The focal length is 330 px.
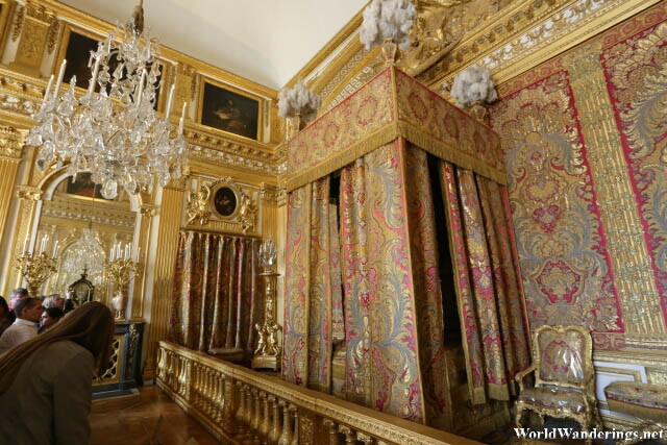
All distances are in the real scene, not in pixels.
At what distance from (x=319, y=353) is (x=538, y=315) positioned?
226 cm

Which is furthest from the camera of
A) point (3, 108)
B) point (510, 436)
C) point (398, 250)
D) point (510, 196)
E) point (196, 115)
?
point (196, 115)

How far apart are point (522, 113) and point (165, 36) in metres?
7.02

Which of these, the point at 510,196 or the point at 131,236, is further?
the point at 131,236

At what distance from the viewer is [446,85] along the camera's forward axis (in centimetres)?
448

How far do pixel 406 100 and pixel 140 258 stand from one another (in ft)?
17.7

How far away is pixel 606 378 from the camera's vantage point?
111 inches

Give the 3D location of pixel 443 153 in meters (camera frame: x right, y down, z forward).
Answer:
(0.94, -0.59, 2.78)

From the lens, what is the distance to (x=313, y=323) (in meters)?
2.84

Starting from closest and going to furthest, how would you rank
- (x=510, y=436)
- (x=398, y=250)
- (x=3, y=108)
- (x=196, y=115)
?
1. (x=398, y=250)
2. (x=510, y=436)
3. (x=3, y=108)
4. (x=196, y=115)

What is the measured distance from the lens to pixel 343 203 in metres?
2.88

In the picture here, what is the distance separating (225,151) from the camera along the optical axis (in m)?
7.30

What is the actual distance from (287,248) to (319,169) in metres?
0.87

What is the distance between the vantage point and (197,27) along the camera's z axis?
23.6ft

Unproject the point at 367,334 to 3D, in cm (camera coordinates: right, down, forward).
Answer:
(25, 82, 242)

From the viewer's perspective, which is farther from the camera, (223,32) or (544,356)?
(223,32)

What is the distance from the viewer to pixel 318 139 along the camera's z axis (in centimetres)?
329

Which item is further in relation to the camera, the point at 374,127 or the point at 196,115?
the point at 196,115

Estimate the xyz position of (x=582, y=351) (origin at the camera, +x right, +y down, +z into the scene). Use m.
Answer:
(2.18, 1.13, 2.86)

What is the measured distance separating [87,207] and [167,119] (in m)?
2.97

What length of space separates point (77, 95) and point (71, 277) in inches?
123

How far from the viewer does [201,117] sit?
7.11 m

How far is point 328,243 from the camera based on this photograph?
295 cm
